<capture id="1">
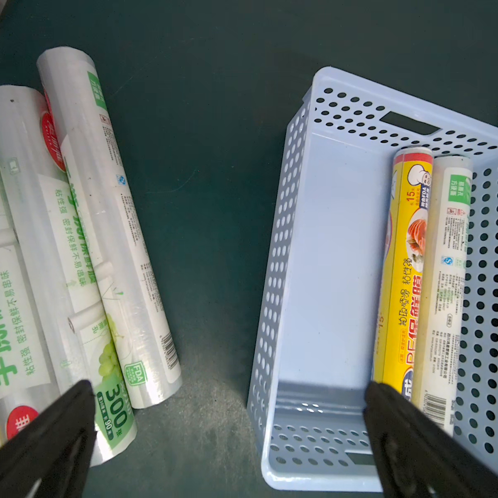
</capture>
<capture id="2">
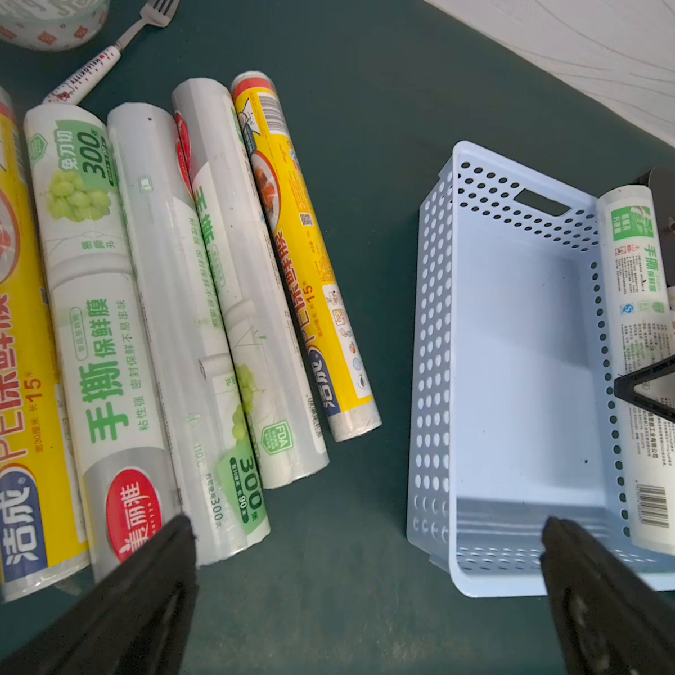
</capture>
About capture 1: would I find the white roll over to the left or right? left
